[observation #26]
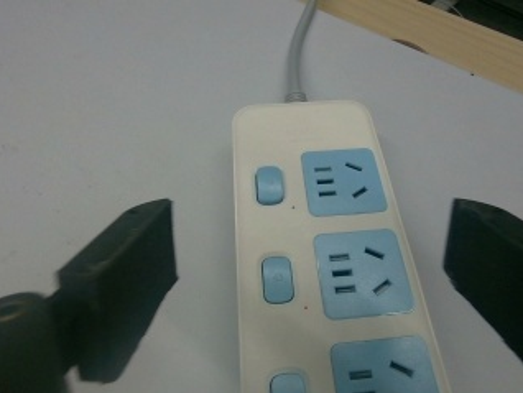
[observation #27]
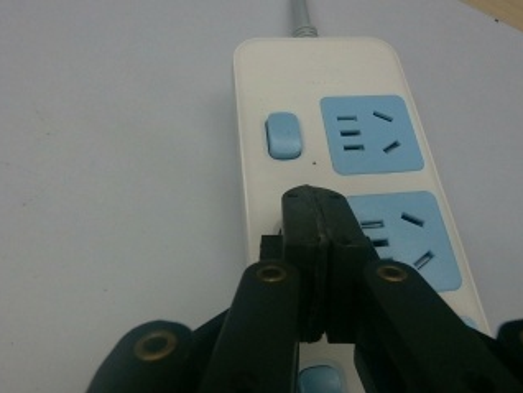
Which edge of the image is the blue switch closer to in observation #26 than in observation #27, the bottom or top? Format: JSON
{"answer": "bottom"}
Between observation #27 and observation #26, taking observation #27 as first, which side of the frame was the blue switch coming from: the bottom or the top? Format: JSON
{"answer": "the top"}
